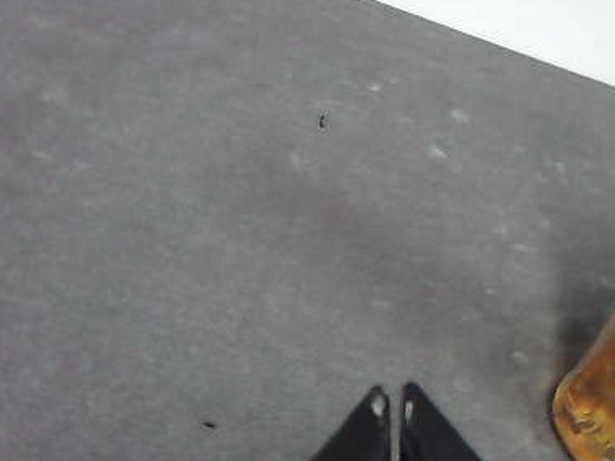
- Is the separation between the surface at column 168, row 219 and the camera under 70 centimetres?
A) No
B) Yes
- B
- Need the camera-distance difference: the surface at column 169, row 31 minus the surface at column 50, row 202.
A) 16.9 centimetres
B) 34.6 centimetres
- A
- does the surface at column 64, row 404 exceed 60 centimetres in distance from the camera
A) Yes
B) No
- B
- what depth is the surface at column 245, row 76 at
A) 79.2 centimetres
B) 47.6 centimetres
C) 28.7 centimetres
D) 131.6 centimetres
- B
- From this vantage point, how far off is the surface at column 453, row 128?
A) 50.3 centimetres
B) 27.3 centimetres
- A
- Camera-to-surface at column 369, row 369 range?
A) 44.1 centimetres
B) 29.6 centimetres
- B
